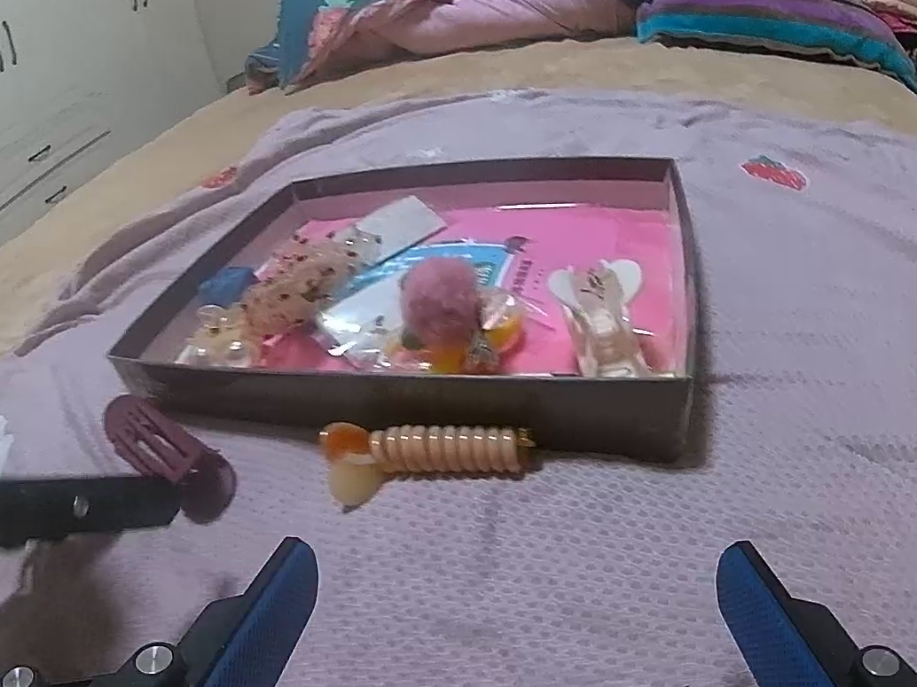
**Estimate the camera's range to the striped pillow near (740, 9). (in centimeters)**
Around 83.4 cm.

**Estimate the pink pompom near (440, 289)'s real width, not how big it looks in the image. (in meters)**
Around 0.032 m.

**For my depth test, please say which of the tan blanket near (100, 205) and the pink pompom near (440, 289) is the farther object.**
The tan blanket.

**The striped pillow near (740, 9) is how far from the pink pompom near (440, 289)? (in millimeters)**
Around 1097 mm.

